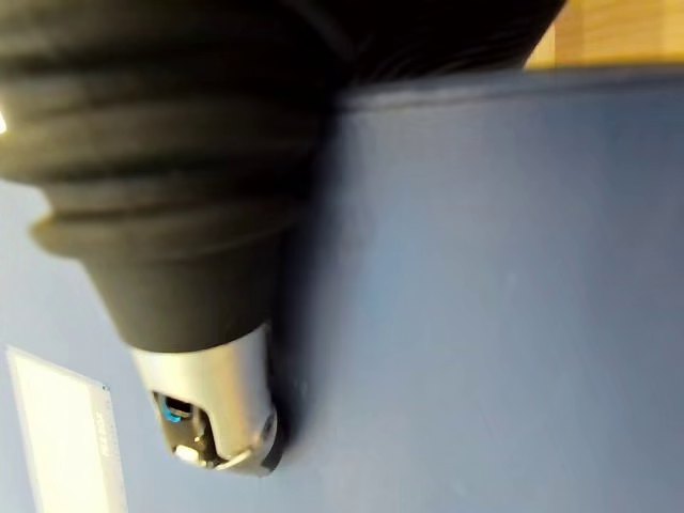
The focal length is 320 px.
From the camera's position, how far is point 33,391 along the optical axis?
0.146 metres

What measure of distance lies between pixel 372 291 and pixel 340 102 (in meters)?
0.040

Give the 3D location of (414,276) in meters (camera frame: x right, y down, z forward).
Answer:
(0.017, 0.002, 0.067)

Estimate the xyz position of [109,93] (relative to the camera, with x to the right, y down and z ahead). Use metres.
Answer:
(-0.032, -0.025, 0.046)

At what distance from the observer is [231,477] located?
11.9cm

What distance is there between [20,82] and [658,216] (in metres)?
0.102

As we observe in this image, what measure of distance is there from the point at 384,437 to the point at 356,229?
1.99 inches

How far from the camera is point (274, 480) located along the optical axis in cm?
10.1

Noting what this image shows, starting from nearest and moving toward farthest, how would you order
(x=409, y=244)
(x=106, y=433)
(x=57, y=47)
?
(x=57, y=47) < (x=409, y=244) < (x=106, y=433)

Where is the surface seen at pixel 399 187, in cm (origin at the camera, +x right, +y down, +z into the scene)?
(1.3, -1.6, 6.5)

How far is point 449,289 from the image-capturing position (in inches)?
2.56

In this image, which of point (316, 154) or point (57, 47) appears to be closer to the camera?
point (57, 47)

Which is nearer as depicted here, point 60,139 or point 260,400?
point 60,139

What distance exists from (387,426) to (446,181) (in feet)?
0.188

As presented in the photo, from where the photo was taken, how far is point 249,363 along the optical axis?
0.073 m

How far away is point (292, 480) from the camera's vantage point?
0.094m

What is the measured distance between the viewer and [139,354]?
0.069m

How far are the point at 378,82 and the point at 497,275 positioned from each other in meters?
0.045

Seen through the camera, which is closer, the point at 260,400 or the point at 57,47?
the point at 57,47

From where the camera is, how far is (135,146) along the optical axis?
49 mm

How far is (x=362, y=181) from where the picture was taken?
0.220 ft

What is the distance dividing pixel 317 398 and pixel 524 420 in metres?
0.046

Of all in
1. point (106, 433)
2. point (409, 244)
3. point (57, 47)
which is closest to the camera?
point (57, 47)
